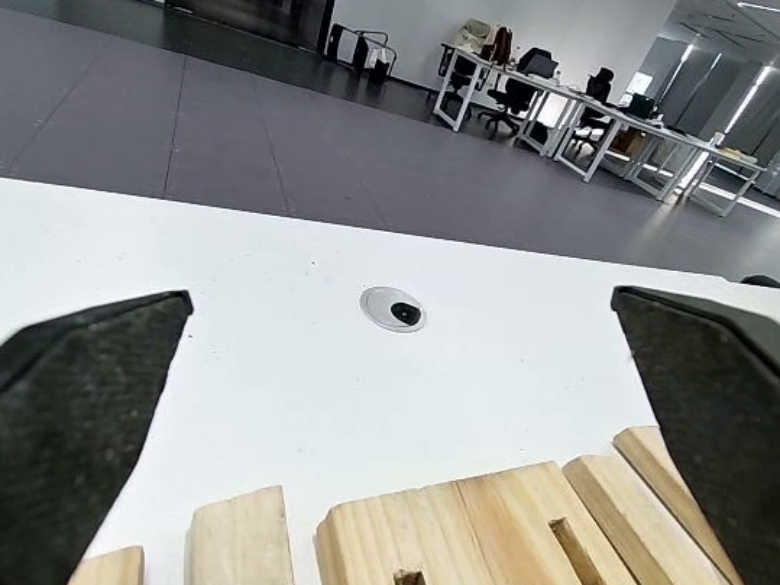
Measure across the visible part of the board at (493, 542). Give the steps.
Actual size ~ 14.5 cm
Opposite edges: (316, 542), (608, 542)
Size in the image = 608 - 316 = 292 px
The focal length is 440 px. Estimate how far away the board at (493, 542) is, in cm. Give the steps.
Depth = focal length * actual size / size in the image = 440 * 14.5 / 292 = 21.8 cm
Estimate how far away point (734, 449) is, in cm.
6.2
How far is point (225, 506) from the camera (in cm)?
18.2
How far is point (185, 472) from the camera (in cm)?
21.0
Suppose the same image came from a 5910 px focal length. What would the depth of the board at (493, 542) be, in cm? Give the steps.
Depth = focal length * actual size / size in the image = 5910 * 14.5 / 292 = 293.5 cm
